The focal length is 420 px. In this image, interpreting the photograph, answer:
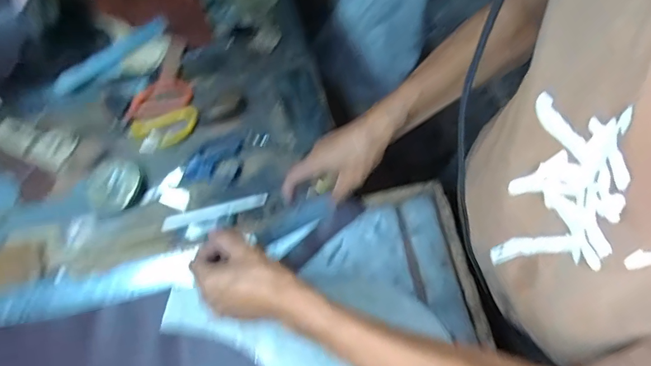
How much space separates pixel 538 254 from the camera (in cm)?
38.4

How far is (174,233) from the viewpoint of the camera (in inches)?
22.55

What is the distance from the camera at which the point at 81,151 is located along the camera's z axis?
0.620 metres

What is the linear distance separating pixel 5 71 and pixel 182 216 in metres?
0.471

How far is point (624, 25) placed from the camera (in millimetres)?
243

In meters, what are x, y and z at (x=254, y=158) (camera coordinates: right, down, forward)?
(-0.104, -0.037, 0.619)

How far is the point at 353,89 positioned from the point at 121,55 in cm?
62.6

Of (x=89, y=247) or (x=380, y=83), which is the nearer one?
(x=89, y=247)

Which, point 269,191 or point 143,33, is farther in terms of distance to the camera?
point 143,33

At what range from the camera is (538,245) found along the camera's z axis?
0.385 metres

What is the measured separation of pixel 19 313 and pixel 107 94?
0.343m

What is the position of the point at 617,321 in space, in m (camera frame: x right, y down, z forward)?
(0.190, 0.090, 0.274)

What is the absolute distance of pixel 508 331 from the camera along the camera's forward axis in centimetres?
50.6

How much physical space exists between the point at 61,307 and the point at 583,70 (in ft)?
1.971

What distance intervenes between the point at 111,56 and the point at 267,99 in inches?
10.36

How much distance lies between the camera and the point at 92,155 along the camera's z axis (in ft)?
2.019

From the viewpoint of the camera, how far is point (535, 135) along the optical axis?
13.87 inches

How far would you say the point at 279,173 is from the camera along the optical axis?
0.610 metres

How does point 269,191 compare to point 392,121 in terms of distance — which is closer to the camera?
point 392,121

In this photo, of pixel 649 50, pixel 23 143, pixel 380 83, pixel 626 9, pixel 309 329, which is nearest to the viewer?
pixel 649 50

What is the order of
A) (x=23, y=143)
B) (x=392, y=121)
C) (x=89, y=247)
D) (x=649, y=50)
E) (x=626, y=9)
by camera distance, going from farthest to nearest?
(x=23, y=143) > (x=89, y=247) > (x=392, y=121) > (x=626, y=9) > (x=649, y=50)

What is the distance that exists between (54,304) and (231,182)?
0.868 ft

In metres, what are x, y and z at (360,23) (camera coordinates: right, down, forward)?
(0.087, -0.394, 1.043)
